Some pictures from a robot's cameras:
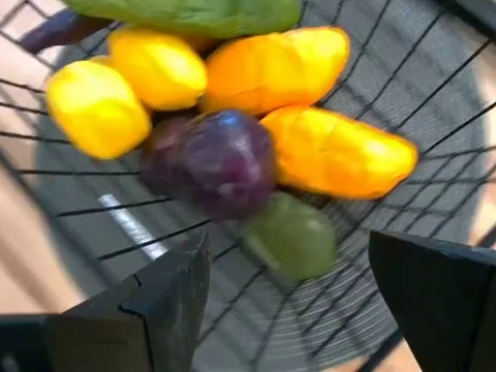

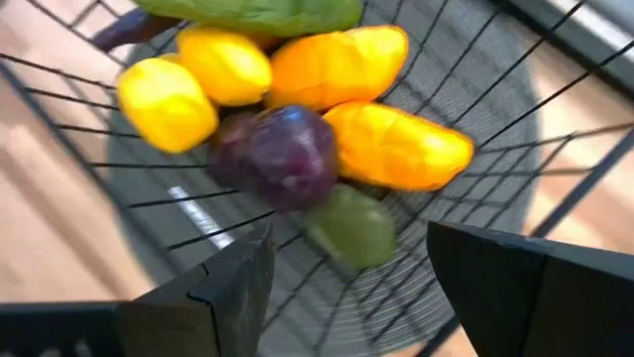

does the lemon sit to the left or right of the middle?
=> Left.
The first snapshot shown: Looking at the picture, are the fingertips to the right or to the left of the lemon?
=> Right.
